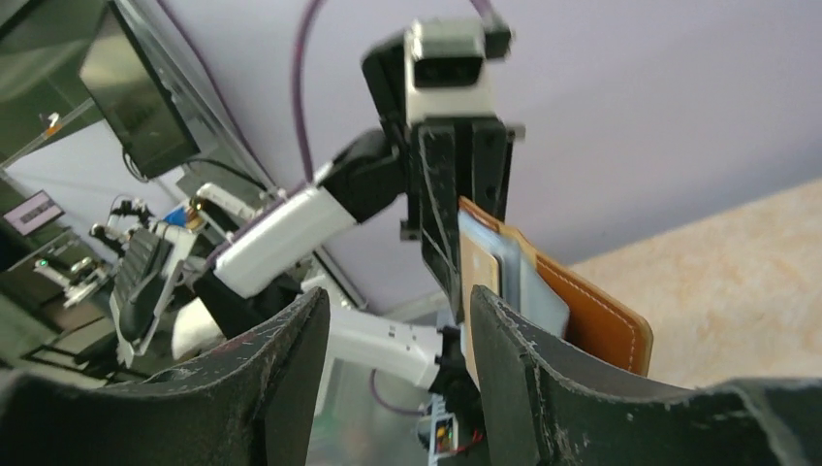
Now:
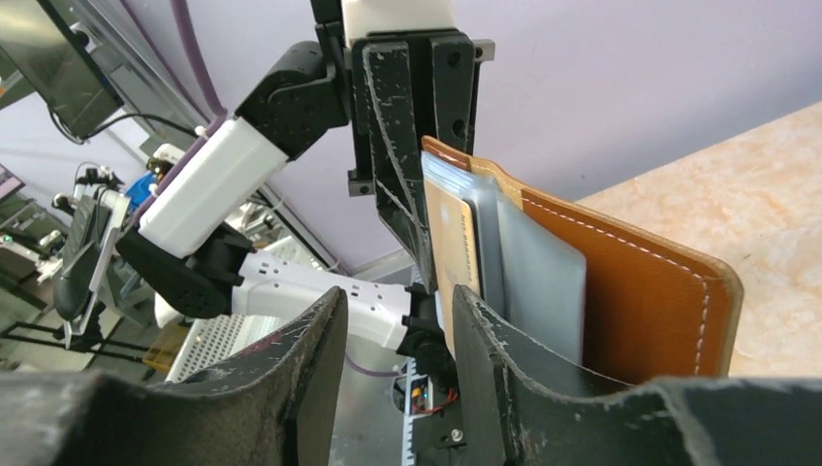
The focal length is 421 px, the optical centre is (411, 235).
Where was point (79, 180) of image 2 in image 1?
[115, 210]
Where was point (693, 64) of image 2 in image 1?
[706, 137]
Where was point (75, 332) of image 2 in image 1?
[135, 353]
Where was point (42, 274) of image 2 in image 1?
[69, 299]
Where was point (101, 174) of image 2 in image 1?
[134, 206]
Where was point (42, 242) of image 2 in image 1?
[73, 268]
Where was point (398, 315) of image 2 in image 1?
[432, 355]
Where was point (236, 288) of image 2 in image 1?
hidden
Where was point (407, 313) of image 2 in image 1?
[439, 353]
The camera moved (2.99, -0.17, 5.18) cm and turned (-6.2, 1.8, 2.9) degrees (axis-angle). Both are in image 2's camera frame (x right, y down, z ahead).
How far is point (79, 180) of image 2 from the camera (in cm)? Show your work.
Match in image 1: (115, 210)
Lens distortion: small
With the camera's turn undone = (115, 210) rotated by (6.2, -1.8, -2.9) degrees = (89, 179)
Shift in x = 89 − 79 = 10 px
Pixels from centre = 89 − 411 = -322 px
Depth = (focal length × move right − pixels from centre × move ahead) ÷ shift = (421 × 2.99 − (-322) × 5.18) ÷ 10 = (1258.79 − (-1667.96)) ÷ 10 = 2926.75 ÷ 10 = 292.7 cm
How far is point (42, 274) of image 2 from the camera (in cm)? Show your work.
Match in image 1: (69, 299)
Lens distortion: small
With the camera's turn undone = (69, 299) rotated by (6.2, -1.8, -2.9) degrees = (54, 272)
Shift in x = 54 − 42 = 12 px
Pixels from centre = 54 − 411 = -357 px
Depth = (focal length × move right − pixels from centre × move ahead) ÷ shift = (421 × 2.99 − (-357) × 5.18) ÷ 12 = (1258.79 − (-1849.26)) ÷ 12 = 3108.05 ÷ 12 = 259.0 cm
